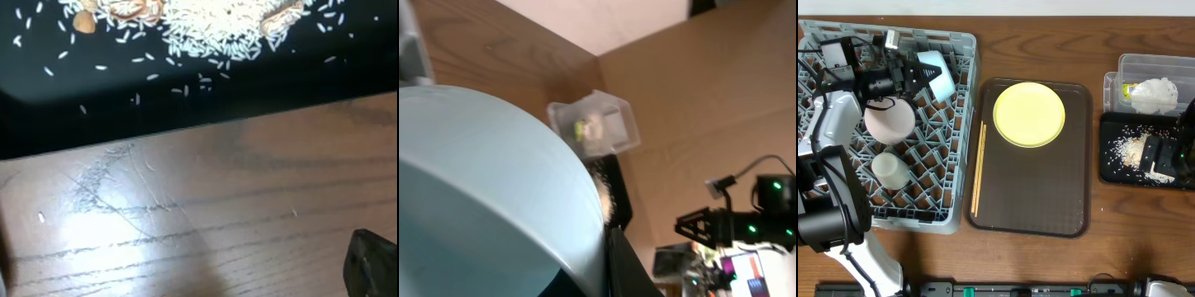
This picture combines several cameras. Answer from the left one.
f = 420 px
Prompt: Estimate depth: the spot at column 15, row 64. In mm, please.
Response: 238 millimetres

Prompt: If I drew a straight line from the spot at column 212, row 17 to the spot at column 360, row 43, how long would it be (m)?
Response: 0.089 metres

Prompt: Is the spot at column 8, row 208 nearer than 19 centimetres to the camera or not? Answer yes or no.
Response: no

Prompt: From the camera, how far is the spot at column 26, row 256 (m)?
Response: 0.281 metres

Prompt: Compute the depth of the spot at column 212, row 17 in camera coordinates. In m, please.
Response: 0.241 metres

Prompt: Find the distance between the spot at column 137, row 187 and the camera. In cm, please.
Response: 27.4 centimetres

